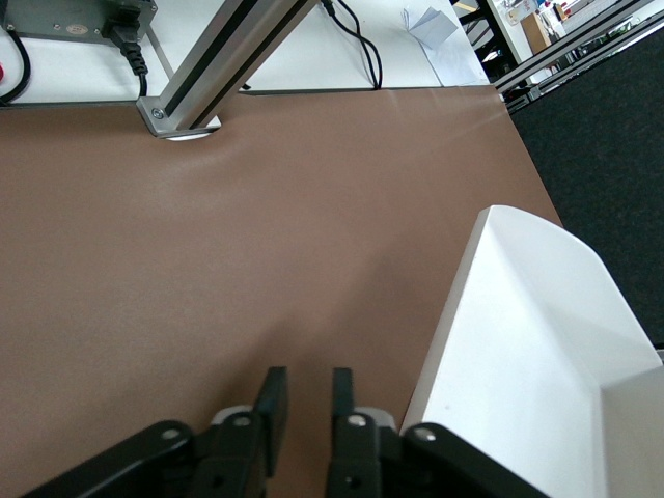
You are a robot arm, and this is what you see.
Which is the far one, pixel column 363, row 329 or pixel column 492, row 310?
Pixel column 363, row 329
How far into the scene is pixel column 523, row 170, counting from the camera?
123.7 cm
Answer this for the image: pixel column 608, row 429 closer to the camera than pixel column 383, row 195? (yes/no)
Yes
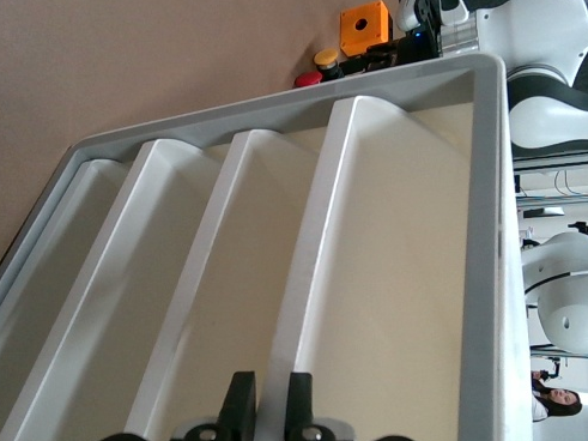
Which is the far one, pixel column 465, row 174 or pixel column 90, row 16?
Pixel column 90, row 16
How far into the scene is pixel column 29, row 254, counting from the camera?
29.3 cm
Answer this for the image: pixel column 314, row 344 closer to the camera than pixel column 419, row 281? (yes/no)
Yes
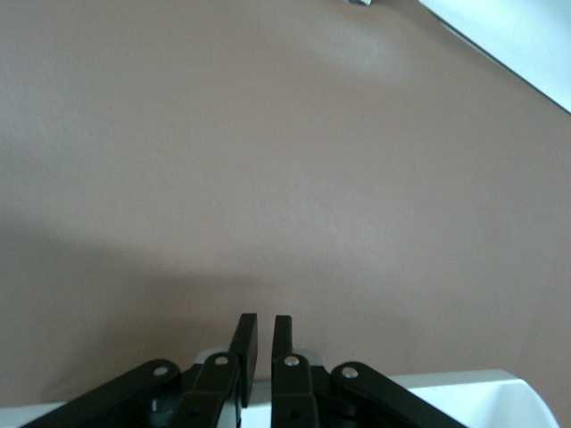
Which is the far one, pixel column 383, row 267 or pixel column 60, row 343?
Pixel column 383, row 267
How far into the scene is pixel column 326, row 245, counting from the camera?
37.6 cm
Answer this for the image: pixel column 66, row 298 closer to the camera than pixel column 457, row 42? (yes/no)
Yes
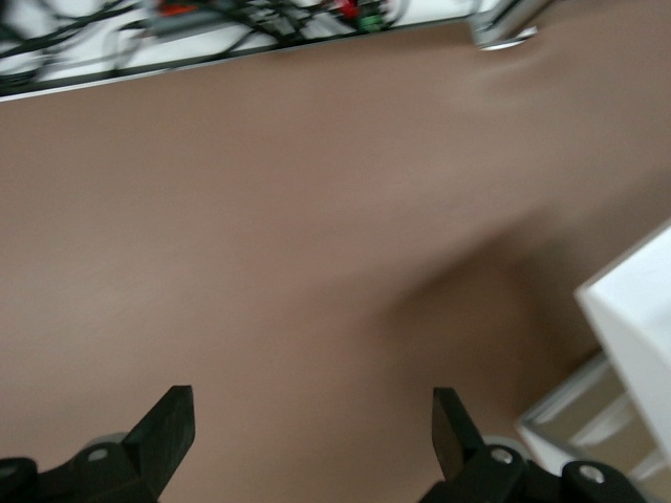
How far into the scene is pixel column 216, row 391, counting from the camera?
45.2 cm
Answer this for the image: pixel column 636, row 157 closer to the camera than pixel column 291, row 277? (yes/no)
No
